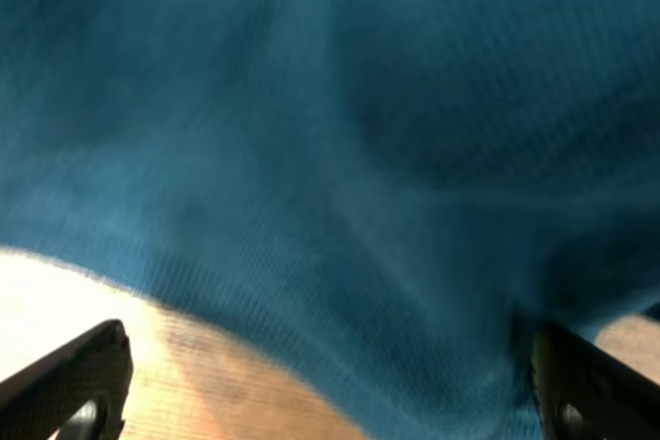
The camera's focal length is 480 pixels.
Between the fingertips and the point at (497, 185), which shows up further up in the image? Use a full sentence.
In the image, the point at (497, 185) appears further up.
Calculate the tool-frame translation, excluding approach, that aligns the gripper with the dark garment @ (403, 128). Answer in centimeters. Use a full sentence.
To center the dark garment @ (403, 128) on the tool axis, the gripper moves 1.6 cm right and 3.5 cm up.
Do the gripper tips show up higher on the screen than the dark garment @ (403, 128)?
No.
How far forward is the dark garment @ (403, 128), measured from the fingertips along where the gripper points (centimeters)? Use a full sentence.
In the pointing direction, the distance still to close between the jaws and the dark garment @ (403, 128) is 2.6 cm.
